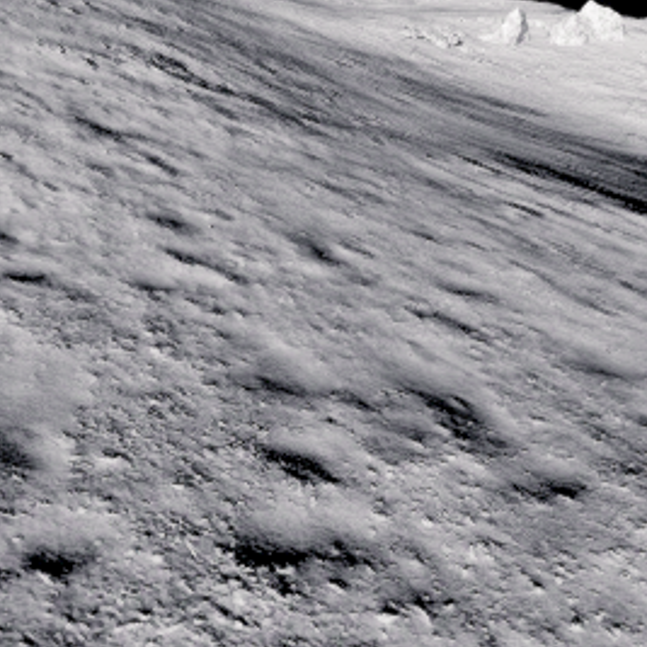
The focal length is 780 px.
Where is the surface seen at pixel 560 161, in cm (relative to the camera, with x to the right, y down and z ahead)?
(725, -503, 2283)

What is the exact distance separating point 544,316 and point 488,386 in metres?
2.56

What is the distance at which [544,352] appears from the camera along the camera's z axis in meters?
9.35

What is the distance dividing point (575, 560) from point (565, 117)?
3409 cm

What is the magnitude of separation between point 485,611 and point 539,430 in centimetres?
262

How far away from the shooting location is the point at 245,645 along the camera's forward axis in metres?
4.86

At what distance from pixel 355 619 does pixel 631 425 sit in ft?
14.1

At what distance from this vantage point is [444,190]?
15463 mm

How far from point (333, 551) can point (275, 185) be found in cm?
850

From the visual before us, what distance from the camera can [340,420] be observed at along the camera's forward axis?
717 cm

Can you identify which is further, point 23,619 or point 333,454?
point 333,454

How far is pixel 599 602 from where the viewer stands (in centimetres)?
573

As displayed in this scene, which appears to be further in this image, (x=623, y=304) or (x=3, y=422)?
(x=623, y=304)

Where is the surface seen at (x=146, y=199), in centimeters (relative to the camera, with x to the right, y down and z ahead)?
(-254, -186, 1119)

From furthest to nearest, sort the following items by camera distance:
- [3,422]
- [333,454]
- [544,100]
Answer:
[544,100] → [333,454] → [3,422]

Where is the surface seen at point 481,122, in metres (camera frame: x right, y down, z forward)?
(5.69, -7.32, 26.88)

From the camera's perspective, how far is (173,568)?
528 centimetres

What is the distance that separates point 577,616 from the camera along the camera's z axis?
5564mm

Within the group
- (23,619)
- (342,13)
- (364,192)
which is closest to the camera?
(23,619)

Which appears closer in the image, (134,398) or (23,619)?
(23,619)

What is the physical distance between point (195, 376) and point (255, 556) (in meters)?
2.25

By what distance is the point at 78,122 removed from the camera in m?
13.9

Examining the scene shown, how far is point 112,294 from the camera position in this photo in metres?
8.46
